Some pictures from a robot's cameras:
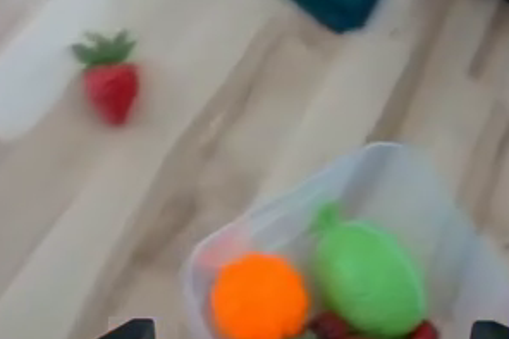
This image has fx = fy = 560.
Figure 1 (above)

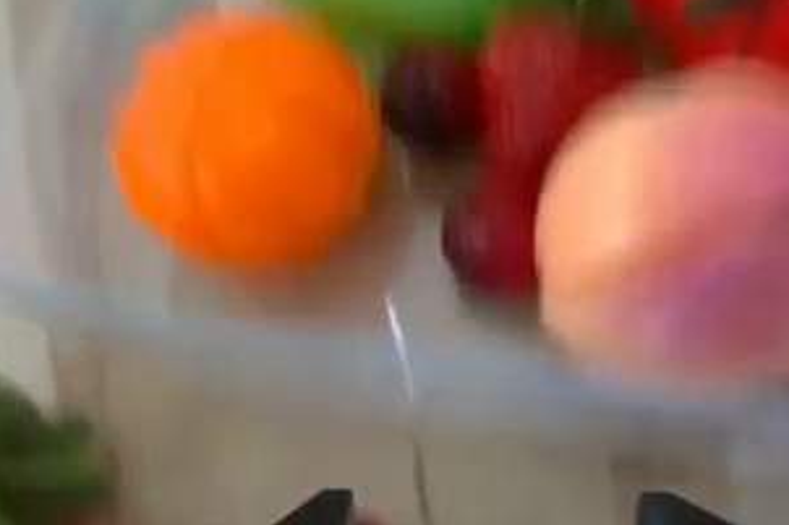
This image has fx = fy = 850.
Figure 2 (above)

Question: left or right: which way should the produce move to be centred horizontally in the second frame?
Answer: right

